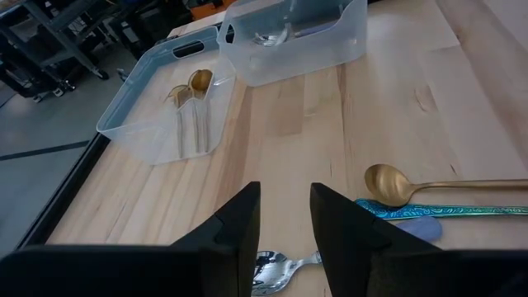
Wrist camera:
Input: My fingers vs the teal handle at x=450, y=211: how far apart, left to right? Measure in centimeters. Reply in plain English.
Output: To line the gripper up with the teal handle at x=450, y=211, it needs to move 12.9 cm right.
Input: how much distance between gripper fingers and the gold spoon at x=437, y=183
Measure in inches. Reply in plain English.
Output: The distance from the fingertips to the gold spoon at x=437, y=183 is 6.7 in.
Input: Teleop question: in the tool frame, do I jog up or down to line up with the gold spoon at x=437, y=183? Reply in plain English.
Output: For pointing at the gold spoon at x=437, y=183, the required vertical shift in the tool frame is down.
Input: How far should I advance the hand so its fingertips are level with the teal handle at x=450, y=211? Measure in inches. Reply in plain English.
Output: For the fingertips to be even with the teal handle at x=450, y=211, the arm must advance 3.0 in.
